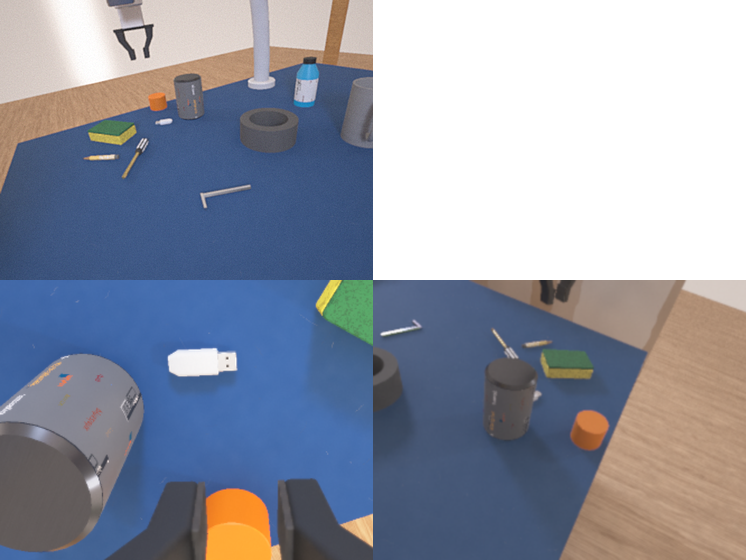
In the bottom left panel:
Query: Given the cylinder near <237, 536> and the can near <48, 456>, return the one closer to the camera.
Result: the can
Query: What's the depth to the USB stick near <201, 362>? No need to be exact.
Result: about 29 cm
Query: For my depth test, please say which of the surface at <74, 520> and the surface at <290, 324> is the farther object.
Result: the surface at <290, 324>
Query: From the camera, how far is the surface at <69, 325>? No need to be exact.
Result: about 30 cm
